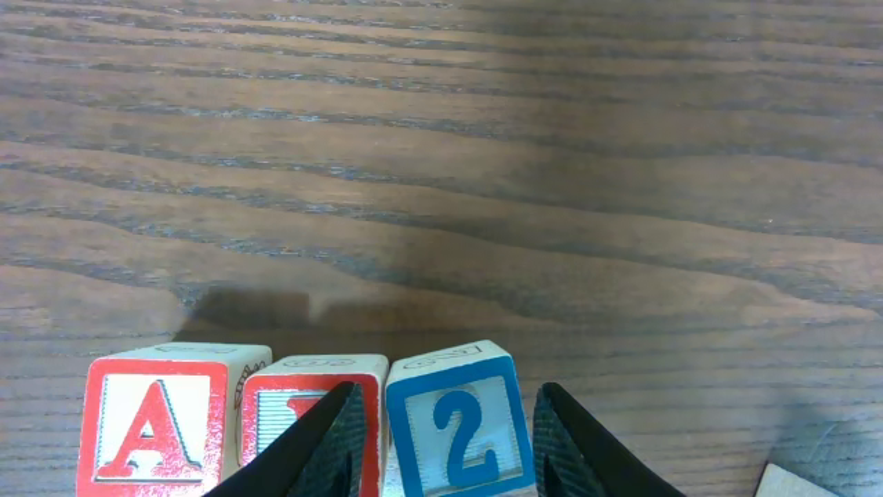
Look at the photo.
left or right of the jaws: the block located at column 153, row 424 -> left
